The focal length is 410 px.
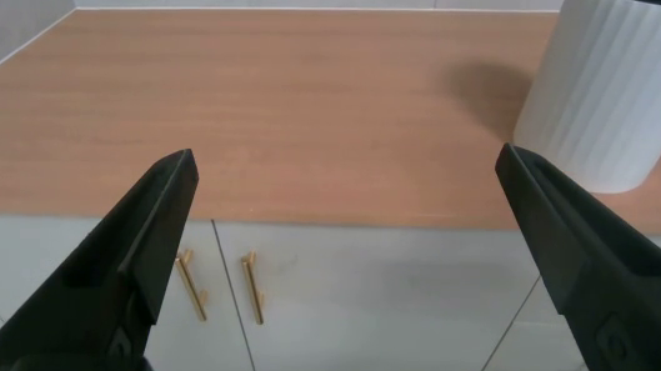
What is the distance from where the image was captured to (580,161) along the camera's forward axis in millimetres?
433

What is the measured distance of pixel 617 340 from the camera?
79mm

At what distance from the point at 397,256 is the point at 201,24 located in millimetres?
603

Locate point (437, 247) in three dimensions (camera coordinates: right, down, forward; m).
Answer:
(0.118, 0.069, 0.459)

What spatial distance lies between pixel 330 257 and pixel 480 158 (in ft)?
0.703

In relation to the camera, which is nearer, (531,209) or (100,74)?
(531,209)

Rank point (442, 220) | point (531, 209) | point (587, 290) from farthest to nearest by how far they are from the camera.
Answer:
point (442, 220), point (531, 209), point (587, 290)

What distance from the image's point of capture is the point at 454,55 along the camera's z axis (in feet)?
2.276

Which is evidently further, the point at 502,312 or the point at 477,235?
the point at 502,312

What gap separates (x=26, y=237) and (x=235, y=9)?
60.7cm

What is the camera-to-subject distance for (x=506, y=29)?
0.783m

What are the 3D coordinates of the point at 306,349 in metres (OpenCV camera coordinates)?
(-0.043, 0.282, 0.705)

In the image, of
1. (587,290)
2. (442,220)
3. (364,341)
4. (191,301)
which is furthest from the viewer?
(364,341)

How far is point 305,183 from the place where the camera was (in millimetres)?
456

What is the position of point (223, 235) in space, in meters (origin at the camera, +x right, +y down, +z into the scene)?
(-0.120, 0.055, 0.445)

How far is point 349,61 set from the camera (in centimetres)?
66.9

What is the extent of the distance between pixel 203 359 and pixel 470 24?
81.9 centimetres

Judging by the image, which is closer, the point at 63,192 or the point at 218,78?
the point at 63,192

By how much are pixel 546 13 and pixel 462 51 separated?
288mm

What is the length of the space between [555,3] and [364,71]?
1.616ft

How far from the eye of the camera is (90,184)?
451 mm

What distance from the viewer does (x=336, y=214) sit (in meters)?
0.424

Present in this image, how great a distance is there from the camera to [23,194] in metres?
0.440
